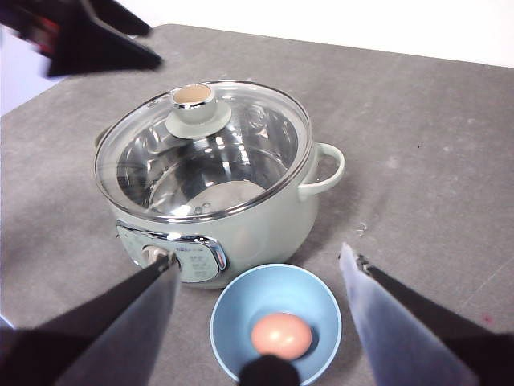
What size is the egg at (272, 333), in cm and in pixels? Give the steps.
Actual size ≈ 5.8 cm
Endpoints: (252, 329), (310, 342)
Size in pixels = √((310 − 252)² + (342 − 329)²) = 59 px
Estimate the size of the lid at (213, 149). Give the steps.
Actual size ≈ 23.6 cm
Endpoints: (94, 171), (311, 132)
Size in pixels = √((311 − 94)² + (171 − 132)²) = 220 px
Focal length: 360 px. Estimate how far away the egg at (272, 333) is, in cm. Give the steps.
Depth = focal length × actual size / size in pixels = 360 × 5.8 / 59 = 35.4 cm
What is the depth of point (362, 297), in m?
0.114
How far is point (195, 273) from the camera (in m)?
0.359
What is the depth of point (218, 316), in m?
0.346
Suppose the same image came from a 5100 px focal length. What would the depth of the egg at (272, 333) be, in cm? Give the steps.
Depth = focal length × actual size / size in pixels = 5100 × 5.8 / 59 = 501.4 cm
